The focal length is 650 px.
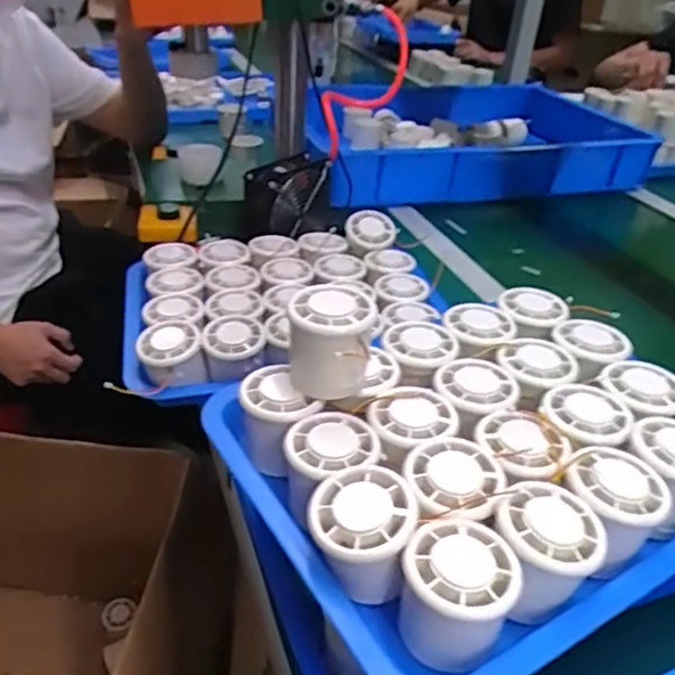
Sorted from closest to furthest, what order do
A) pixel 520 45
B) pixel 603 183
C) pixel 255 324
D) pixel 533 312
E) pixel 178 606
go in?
pixel 533 312, pixel 255 324, pixel 178 606, pixel 603 183, pixel 520 45

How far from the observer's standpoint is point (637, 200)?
1.163m

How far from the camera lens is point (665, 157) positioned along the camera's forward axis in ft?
4.133

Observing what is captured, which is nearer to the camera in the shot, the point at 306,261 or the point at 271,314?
the point at 271,314

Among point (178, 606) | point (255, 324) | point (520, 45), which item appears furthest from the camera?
point (520, 45)

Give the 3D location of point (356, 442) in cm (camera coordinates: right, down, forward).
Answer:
(1.1, 6.4, 39.3)

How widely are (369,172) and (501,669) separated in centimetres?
78.6

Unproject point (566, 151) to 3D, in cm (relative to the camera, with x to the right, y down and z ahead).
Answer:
(37.6, -30.6, 107.5)

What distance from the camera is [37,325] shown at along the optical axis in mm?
984

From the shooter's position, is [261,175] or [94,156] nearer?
[261,175]

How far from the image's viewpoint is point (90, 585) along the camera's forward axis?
1141 mm

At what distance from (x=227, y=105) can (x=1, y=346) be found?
0.639 meters

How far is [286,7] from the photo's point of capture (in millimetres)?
843

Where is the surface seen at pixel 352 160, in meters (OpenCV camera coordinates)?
(0.023, -0.259, 0.952)

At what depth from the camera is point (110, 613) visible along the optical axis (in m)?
1.119

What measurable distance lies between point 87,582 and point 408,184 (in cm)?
87.8

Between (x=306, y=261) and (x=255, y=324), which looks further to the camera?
(x=306, y=261)

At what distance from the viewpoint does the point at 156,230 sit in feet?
2.572

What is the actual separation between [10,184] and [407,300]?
27.06 inches

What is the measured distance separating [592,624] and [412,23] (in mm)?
2500

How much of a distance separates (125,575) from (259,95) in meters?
1.156

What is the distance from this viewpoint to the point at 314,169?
2.719 feet

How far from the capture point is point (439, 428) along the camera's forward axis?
0.406 m
